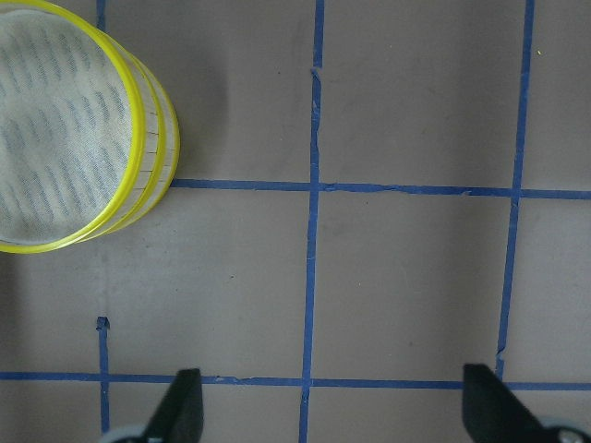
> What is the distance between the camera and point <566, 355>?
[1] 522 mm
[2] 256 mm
1
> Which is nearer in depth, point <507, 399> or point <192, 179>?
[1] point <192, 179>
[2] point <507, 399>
2
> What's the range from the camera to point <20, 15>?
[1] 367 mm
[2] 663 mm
1
